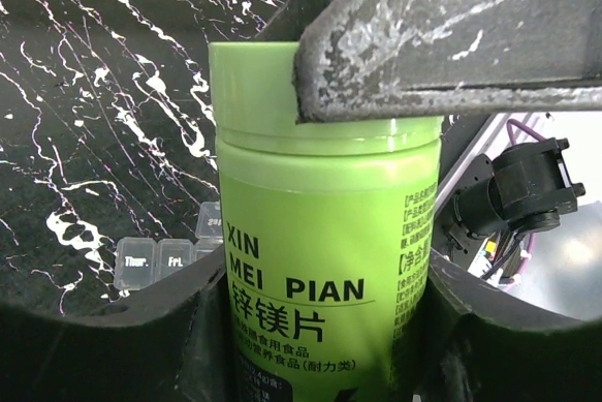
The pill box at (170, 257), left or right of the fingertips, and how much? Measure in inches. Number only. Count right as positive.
-5.0

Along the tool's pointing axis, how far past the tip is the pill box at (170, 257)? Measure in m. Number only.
0.081

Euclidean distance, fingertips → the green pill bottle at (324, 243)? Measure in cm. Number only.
7.5

